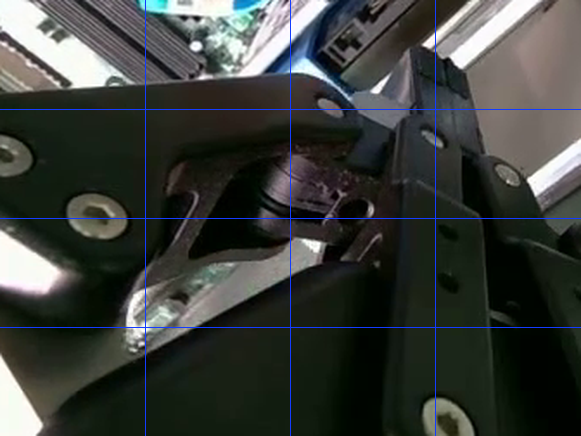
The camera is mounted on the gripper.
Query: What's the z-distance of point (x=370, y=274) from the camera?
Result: about 0.091 m
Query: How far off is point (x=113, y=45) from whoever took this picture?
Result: about 0.345 m
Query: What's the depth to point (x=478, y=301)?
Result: about 0.083 m
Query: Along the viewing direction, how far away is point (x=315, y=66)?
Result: about 0.192 m
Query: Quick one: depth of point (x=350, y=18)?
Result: about 0.186 m
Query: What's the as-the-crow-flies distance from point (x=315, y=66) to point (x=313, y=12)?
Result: about 0.016 m
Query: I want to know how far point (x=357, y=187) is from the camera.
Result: about 0.115 m
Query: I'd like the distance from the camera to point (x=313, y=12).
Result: about 0.191 m
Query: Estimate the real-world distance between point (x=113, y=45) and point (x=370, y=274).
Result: about 0.287 m
